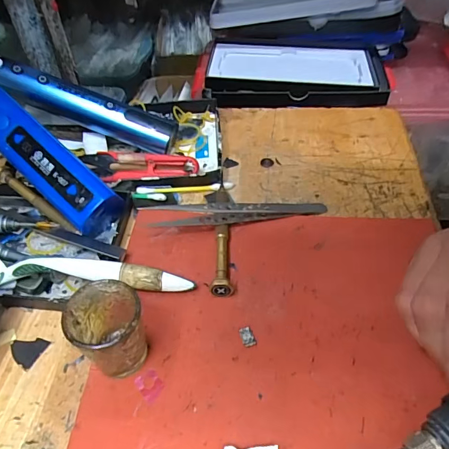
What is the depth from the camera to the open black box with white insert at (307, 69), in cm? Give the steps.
Edges: (205, 73), (389, 83)
True size across the view ≈ 20.2 cm
Size in pixels = √((389 − 205)² + (83 − 73)²) = 184 px
Focal length ≈ 400 px
Distance = focal length × true size / size in pixels = 400 × 20.2 / 184 = 43.9 cm
